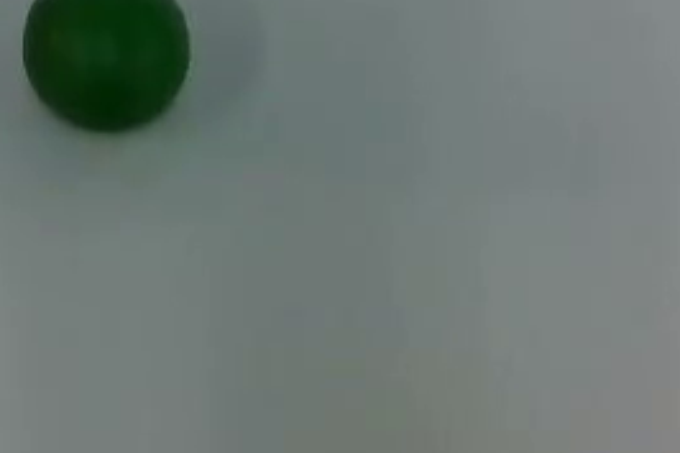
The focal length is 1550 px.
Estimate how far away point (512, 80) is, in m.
0.431
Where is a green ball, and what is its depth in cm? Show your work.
Location: (106, 34)
Edge pixels: (24, 47), (187, 47)
Size in the image = 187 - 24 = 163 px
True size ~ 4.2 cm
Distance = focal length * true size / size in the image = 1550 * 4.2 / 163 = 39.9 cm
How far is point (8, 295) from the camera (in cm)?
41.2
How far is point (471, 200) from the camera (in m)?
0.419
